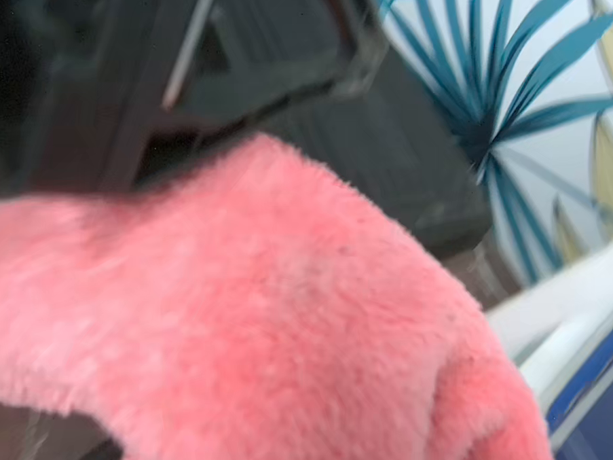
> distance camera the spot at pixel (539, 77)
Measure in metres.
0.494
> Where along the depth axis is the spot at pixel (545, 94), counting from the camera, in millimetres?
493
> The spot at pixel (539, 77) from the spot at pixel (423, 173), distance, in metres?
0.207
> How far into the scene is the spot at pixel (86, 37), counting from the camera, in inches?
2.5
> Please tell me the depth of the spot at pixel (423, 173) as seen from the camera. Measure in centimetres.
41.2
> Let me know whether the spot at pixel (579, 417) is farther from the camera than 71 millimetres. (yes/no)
Yes.
